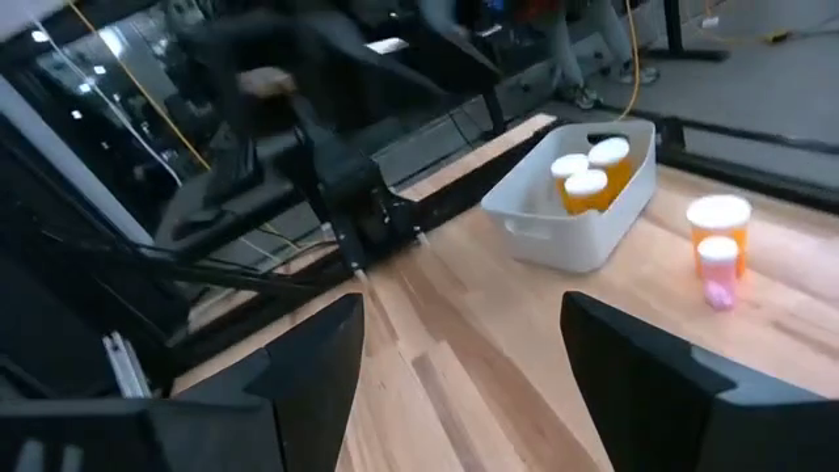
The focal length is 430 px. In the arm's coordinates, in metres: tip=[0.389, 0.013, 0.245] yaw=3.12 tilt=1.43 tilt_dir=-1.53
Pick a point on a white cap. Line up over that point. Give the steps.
White cap: pixel (717, 211)
Where the gripper would land: below the image
Error right in the image ≈ 0.183 m
Error up in the image ≈ 0.241 m
Image right, in the arm's axes = (cos(yaw), sin(yaw)) = (cos(3.12), sin(3.12)) = (-1.000, 0.022)
Image up, in the arm's axes = (-sin(yaw), cos(yaw)) = (-0.022, -1.000)
Move = error right × image right + error up × image up = 0.183 × (-1.000, 0.022) + 0.241 × (-0.022, -1.000) = (-0.188, -0.237) m
Target = tip + move = (0.389, 0.013) + (-0.188, -0.237) = (0.201, -0.224) m
Distance to move = √((-0.188)² + (-0.237)²) = 0.303 m
Lined up already (within 0.02 m)? 0.303 ≥ 0.02, so no
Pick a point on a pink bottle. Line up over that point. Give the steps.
Pink bottle: pixel (717, 249)
Where the gripper would land: below the image
Error right in the image ≈ 0.161 m
Error up in the image ≈ 0.203 m
Image right, in the arm's axes = (cos(yaw), sin(yaw)) = (cos(3.12), sin(3.12)) = (-1.000, 0.022)
Image up, in the arm's axes = (-sin(yaw), cos(yaw)) = (-0.022, -1.000)
Move = error right × image right + error up × image up = 0.161 × (-1.000, 0.022) + 0.203 × (-0.022, -1.000) = (-0.165, -0.199) m
Target = tip + move = (0.389, 0.013) + (-0.165, -0.199) = (0.224, -0.186) m
Distance to move = √((-0.165)² + (-0.199)²) = 0.259 m
Lined up already (within 0.02 m)? 0.259 ≥ 0.02, so no
